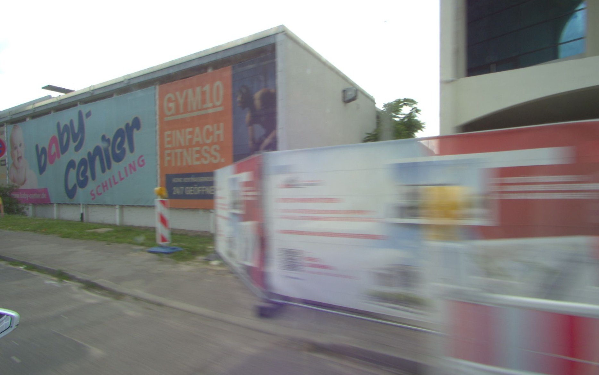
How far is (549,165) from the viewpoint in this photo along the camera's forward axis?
8.35ft

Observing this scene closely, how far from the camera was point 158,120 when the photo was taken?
53.2ft

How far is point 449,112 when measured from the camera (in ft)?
30.0

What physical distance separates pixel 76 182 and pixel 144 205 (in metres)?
6.63

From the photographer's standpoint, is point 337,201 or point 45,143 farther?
point 45,143

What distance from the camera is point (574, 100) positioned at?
33.6ft

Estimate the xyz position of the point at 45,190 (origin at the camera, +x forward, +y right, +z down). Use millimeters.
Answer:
(22425, -18140, 226)

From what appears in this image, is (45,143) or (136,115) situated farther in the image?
(45,143)

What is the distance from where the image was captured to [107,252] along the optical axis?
24.6ft

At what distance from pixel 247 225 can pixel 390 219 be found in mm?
2227

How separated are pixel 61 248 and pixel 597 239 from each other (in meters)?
10.1

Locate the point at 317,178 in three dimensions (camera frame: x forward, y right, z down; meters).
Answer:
(3.60, 0.21, -0.09)

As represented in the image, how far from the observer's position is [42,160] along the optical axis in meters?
22.6

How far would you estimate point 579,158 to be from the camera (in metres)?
2.45

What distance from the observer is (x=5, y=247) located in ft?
26.9

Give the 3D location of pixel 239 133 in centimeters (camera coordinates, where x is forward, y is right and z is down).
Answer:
(1353, -258, -224)

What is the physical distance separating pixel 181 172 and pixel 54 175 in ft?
41.4

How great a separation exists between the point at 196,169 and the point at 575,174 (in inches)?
560

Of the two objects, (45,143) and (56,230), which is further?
(45,143)

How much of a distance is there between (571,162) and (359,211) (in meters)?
1.79

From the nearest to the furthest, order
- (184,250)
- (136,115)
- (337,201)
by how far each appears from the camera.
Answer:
(337,201) < (184,250) < (136,115)

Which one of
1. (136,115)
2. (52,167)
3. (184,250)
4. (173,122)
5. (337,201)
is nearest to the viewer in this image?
(337,201)

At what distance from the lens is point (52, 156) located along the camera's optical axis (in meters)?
21.9
